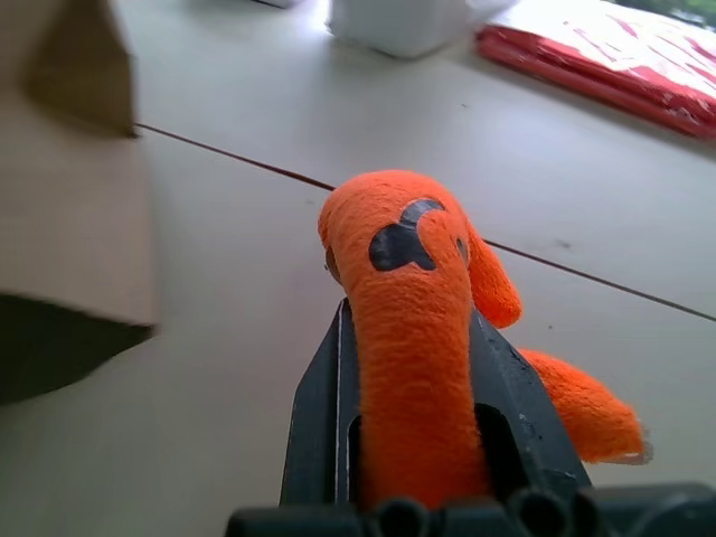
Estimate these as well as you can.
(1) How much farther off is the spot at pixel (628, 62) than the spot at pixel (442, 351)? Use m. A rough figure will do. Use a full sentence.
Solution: The additional distance from the camera to the spot at pixel (628, 62), beyond the spot at pixel (442, 351), is 0.28 m.
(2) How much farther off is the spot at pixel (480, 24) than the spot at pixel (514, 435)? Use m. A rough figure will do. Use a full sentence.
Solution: The additional distance from the camera to the spot at pixel (480, 24), beyond the spot at pixel (514, 435), is 0.32 m.
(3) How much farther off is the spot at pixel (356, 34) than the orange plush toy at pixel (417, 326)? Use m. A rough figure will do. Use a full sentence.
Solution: The additional distance from the camera to the spot at pixel (356, 34), beyond the orange plush toy at pixel (417, 326), is 0.27 m.
